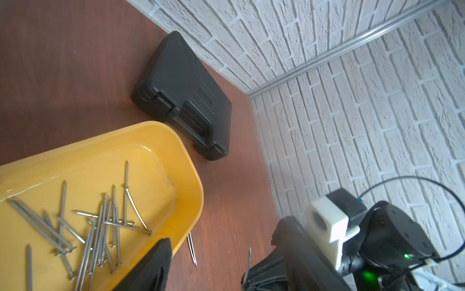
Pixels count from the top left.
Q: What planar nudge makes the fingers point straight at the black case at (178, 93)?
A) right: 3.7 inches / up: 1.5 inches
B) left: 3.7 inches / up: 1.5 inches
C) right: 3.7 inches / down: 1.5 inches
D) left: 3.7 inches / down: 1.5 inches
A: B
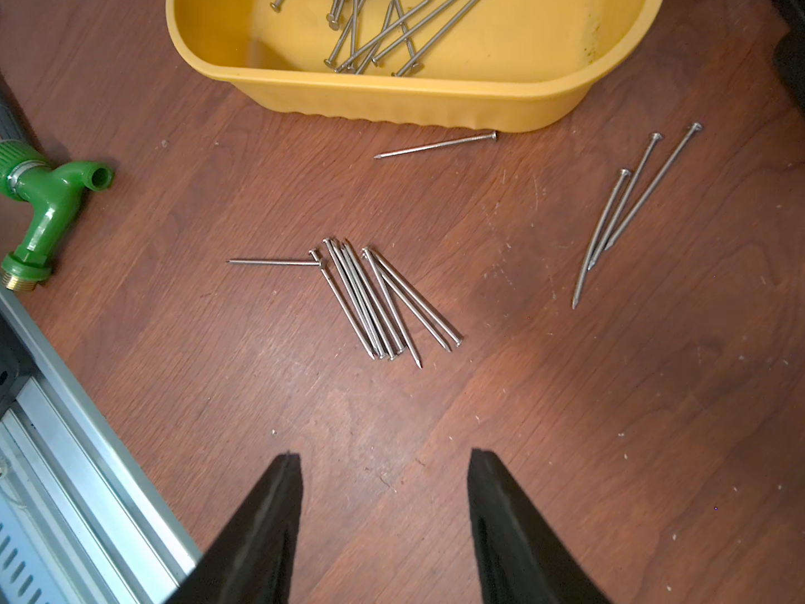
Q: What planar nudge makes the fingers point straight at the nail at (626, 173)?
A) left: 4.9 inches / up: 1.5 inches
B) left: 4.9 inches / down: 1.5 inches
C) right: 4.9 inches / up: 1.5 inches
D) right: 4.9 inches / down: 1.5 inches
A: C
